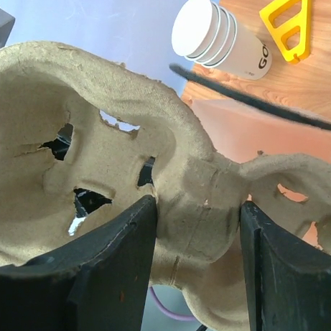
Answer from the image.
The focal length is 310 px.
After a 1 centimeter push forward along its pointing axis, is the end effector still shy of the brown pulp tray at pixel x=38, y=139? Yes.
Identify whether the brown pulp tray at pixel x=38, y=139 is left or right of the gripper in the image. Hmm, left.
